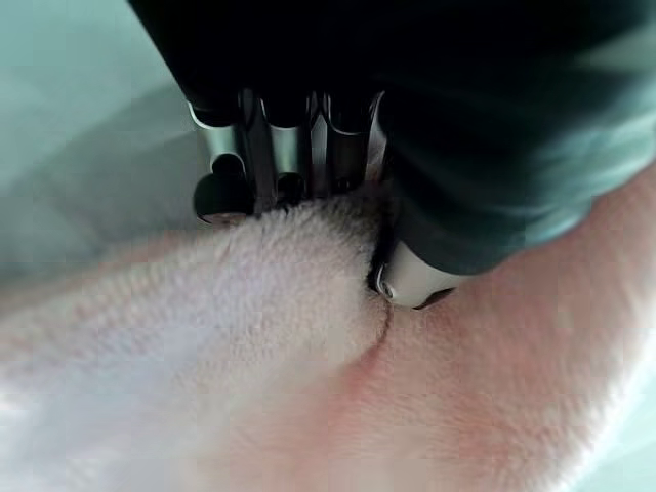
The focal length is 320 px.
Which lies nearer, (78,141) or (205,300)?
(205,300)

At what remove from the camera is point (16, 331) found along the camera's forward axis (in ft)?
0.330

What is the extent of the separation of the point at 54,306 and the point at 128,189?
0.054 meters

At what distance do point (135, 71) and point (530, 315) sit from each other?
0.186 m

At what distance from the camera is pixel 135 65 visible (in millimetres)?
131

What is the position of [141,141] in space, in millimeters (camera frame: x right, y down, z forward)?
(-81, -51, 134)

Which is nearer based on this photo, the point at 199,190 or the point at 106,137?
the point at 199,190

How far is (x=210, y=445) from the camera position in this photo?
0.428 ft

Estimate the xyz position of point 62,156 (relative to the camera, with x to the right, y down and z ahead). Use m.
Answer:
(-0.110, -0.044, 0.129)

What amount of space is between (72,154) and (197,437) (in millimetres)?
124

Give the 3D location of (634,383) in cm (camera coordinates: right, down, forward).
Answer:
(10.4, 4.1, 11.0)

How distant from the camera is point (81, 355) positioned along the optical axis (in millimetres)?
107

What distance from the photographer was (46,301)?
10.5cm

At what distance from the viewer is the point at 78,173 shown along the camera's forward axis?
13.0cm

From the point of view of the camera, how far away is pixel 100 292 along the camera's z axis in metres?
0.109

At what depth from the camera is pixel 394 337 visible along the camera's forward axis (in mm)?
113

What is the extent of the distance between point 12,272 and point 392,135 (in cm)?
15.7

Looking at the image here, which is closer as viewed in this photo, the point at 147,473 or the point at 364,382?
the point at 364,382

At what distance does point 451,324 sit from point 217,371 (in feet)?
0.283

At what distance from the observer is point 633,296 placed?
11.7 cm
